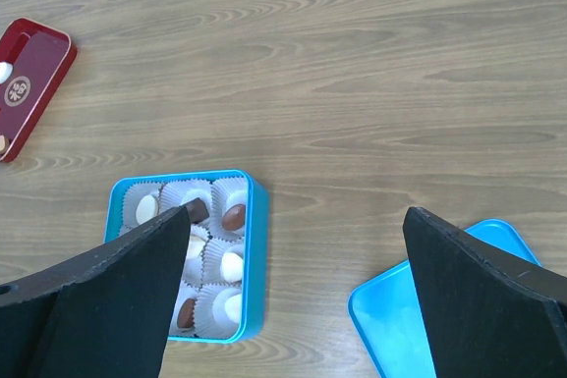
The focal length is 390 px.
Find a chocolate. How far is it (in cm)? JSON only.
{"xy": [233, 219], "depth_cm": 45.5}
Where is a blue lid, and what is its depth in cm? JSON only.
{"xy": [383, 307], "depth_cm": 40.0}
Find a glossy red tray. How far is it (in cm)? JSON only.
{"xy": [40, 52], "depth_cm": 65.1}
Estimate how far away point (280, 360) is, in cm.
42.0
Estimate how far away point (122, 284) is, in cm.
9.6
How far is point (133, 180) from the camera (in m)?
0.470
